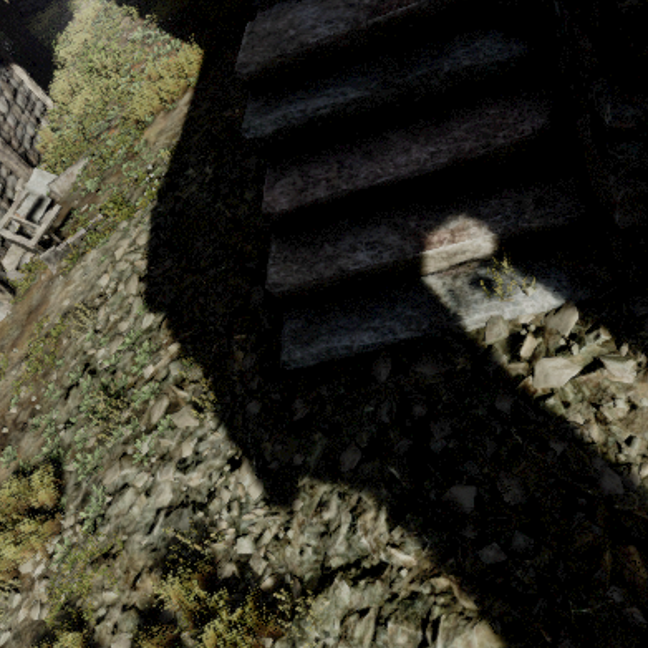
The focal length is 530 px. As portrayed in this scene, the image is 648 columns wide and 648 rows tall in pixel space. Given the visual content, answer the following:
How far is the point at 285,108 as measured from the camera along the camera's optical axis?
4168 millimetres

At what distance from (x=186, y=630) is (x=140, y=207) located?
465cm

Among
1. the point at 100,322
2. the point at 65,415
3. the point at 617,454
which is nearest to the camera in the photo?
the point at 617,454

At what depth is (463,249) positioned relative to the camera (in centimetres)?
367

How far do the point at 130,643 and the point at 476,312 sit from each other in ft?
10.5

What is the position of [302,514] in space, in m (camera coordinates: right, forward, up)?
(-0.13, 3.63, -1.23)

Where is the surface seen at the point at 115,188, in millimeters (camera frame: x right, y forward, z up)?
(-2746, 7063, 1828)

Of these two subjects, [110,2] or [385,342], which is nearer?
[385,342]

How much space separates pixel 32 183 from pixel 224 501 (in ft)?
20.2

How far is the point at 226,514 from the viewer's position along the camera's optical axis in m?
3.91

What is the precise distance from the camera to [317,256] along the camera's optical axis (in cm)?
404

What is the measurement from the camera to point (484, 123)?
3.65 meters

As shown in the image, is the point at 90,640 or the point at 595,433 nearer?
the point at 595,433

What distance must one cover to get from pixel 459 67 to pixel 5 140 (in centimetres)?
743

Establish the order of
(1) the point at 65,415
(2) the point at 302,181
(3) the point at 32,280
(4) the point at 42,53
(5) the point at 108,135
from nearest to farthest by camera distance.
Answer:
(2) the point at 302,181 < (1) the point at 65,415 < (3) the point at 32,280 < (5) the point at 108,135 < (4) the point at 42,53

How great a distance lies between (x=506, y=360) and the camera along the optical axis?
3.36 meters

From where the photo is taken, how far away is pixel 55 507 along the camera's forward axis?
4.69 m

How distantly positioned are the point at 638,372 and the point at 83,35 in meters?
11.9

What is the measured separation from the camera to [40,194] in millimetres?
7459

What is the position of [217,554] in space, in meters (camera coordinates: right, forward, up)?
(-0.70, 3.79, -1.53)

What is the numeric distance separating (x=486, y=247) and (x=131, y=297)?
373 cm

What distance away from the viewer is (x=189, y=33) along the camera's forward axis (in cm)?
844

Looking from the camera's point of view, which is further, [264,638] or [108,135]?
[108,135]
